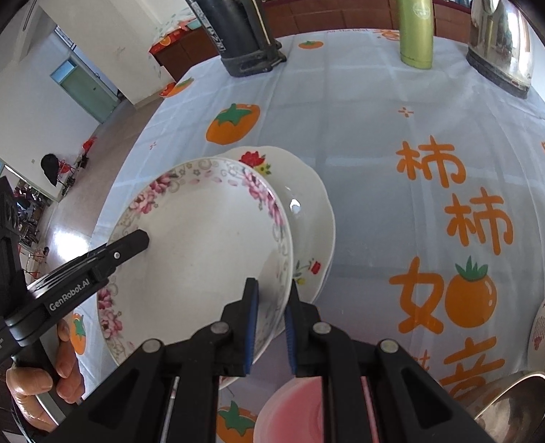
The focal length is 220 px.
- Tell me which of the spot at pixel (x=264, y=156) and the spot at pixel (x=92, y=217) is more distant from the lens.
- The spot at pixel (x=92, y=217).
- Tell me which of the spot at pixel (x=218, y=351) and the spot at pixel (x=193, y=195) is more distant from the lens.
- The spot at pixel (x=193, y=195).
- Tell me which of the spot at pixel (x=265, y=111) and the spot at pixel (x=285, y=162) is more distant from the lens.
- The spot at pixel (x=265, y=111).
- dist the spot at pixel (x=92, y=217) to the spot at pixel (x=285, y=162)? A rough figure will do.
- About 292 cm.
